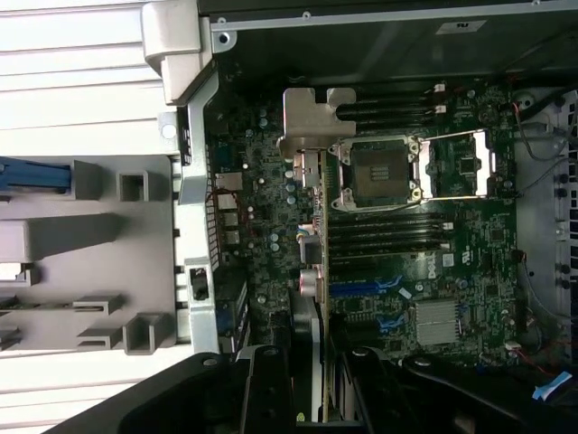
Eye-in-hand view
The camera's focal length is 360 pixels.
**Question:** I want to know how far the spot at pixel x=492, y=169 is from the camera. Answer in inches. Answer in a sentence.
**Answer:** The distance from the camera to the spot at pixel x=492, y=169 is 12.2 in.

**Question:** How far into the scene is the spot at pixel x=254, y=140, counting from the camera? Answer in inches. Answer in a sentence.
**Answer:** The camera depth at the spot at pixel x=254, y=140 is 14.1 in.

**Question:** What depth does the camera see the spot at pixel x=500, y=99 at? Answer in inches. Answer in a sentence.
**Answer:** Looking through the camera, the spot at pixel x=500, y=99 is about 14.2 in away.

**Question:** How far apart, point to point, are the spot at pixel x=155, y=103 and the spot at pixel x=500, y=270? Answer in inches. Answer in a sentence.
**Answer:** In the real scene, the spot at pixel x=155, y=103 and the spot at pixel x=500, y=270 are separated by 15.9 in, point to point.

